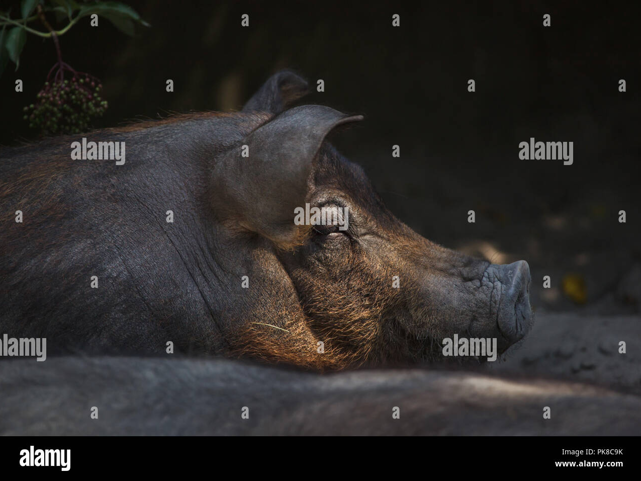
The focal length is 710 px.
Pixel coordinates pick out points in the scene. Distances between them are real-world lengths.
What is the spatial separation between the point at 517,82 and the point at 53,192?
534cm

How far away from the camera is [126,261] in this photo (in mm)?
2604

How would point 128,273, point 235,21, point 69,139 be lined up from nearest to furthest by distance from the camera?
point 128,273 → point 69,139 → point 235,21

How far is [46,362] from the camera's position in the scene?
193cm

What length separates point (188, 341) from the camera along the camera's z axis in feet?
8.73

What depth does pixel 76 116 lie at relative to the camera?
130 inches

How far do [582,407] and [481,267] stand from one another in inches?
54.5

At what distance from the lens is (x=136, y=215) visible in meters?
2.73

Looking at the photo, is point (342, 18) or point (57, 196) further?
point (342, 18)

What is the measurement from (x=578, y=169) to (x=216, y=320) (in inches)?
197

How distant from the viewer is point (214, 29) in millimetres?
5880

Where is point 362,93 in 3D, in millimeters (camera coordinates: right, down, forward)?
(392, -1382, 6679)

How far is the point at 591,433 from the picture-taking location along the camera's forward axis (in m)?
1.61

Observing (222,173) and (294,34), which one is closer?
(222,173)

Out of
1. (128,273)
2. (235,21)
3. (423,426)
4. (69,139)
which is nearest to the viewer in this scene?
(423,426)

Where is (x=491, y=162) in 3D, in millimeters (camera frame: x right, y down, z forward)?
(1654, -754, 6858)

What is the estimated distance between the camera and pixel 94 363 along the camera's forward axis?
190cm

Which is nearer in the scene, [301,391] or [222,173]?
[301,391]

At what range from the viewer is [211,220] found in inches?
111

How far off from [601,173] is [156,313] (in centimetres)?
522

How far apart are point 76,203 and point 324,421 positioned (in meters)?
1.51

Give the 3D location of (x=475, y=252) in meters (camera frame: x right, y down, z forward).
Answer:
(1.28, 0.10, 5.87)

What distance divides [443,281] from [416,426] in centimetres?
141
